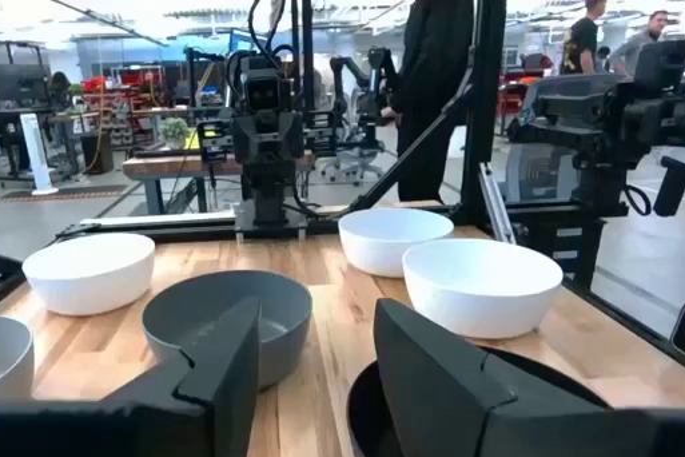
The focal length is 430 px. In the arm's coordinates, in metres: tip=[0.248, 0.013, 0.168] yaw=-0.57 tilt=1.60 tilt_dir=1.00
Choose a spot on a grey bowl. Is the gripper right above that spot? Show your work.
Grey bowl: at (192, 302)
Going straight down, the gripper lands: below the image
Error right in the image ≈ -0.114 m
Error up in the image ≈ 0.304 m
Image right, in the arm's axes = (cos(yaw), sin(yaw)) = (cos(-0.57), sin(-0.57)) = (0.842, -0.540)
Image up, in the arm's axes = (-sin(yaw), cos(yaw)) = (0.540, 0.842)
Move = error right · image right + error up · image up = -0.114 · (0.842, -0.540) + 0.304 · (0.540, 0.842) = (0.068, 0.318) m
Target = tip + move = (0.248, 0.013) + (0.068, 0.318) = (0.316, 0.331) m
Distance to move = √(0.068² + 0.318²) = 0.325 m
Lined up (within 0.02 m)? 0.325 ≥ 0.02, so no
